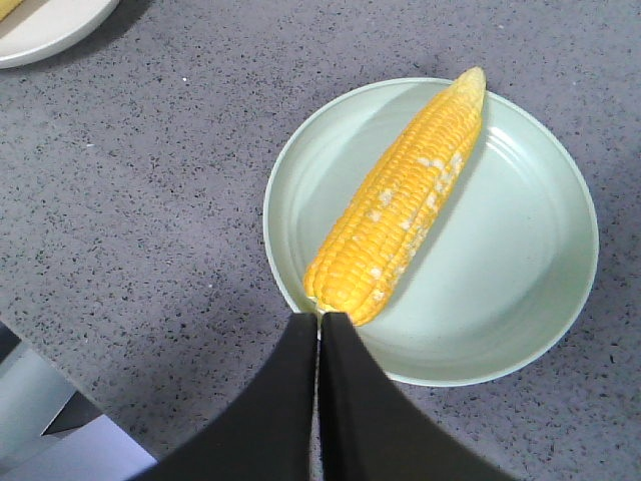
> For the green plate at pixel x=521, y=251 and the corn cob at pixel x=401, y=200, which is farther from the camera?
the green plate
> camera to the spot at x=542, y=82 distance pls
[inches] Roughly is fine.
roughly 14 in
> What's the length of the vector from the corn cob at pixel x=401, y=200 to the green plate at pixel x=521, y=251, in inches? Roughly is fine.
roughly 4 in
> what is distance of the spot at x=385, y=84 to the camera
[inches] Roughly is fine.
roughly 13 in
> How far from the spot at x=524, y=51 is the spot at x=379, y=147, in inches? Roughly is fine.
roughly 6 in
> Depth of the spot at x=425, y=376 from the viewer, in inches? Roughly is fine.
roughly 10 in
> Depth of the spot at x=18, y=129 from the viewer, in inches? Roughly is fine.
roughly 13 in
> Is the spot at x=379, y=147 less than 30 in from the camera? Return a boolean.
true
